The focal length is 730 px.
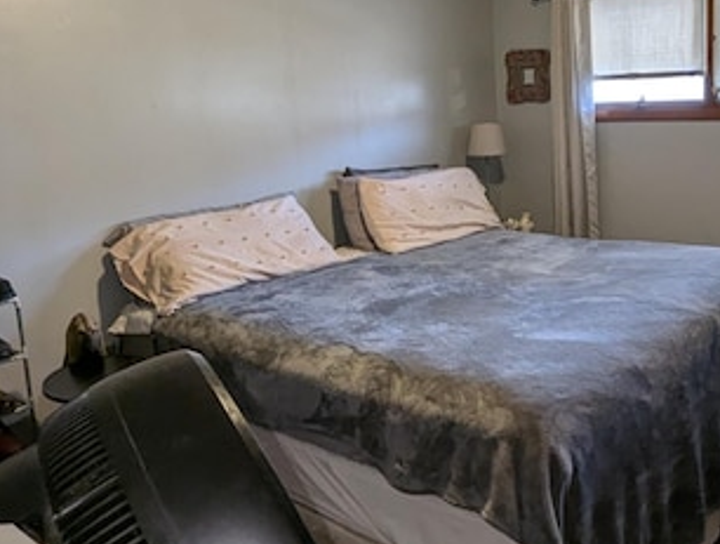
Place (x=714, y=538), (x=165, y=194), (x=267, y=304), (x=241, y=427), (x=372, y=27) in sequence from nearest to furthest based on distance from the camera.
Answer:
(x=241, y=427) → (x=714, y=538) → (x=267, y=304) → (x=165, y=194) → (x=372, y=27)

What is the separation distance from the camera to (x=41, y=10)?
2.80 metres

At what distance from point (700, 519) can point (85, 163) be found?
2460 millimetres

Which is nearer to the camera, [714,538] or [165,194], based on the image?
[714,538]

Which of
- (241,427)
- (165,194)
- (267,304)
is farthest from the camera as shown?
(165,194)

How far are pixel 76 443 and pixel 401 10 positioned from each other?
3.78 metres

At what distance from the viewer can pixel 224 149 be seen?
336 centimetres

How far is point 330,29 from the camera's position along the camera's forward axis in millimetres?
3636

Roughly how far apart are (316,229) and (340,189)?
338mm

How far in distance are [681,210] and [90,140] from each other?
2.83 meters

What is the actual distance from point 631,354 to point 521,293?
27.3 inches

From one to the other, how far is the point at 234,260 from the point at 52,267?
63 cm

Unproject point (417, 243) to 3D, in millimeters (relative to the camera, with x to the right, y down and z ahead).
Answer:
(281, -137, 3427)

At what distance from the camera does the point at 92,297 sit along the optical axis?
10.0ft

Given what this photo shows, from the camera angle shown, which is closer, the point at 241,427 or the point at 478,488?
the point at 241,427

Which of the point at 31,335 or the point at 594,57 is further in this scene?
the point at 594,57

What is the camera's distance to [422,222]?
3513 mm

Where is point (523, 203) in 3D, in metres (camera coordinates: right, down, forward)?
(1.05, -0.43, 4.53)

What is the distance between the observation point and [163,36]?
311 cm

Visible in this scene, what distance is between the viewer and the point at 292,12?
11.4ft

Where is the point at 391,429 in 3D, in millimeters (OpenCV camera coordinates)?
(88, 380, 1843)

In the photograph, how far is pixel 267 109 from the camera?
3.47m

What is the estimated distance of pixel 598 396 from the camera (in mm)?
1686
